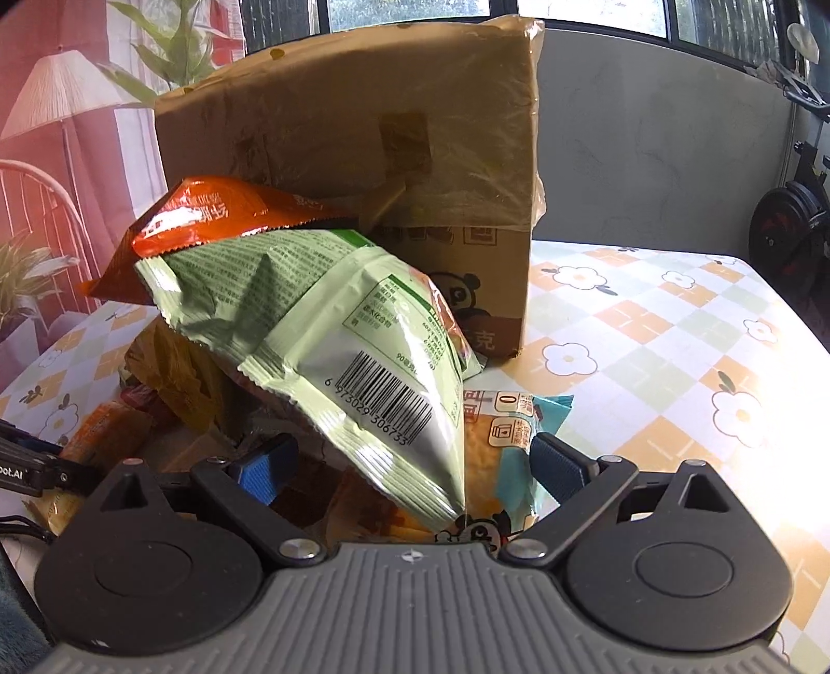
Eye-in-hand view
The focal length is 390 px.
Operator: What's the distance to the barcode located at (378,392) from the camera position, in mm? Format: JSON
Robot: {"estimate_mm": 131}
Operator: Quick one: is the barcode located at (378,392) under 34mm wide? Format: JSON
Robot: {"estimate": true}
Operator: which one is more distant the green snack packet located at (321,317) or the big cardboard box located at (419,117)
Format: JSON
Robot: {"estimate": "big cardboard box"}
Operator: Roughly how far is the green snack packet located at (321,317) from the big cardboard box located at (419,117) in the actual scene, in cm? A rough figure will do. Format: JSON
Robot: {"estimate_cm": 13}
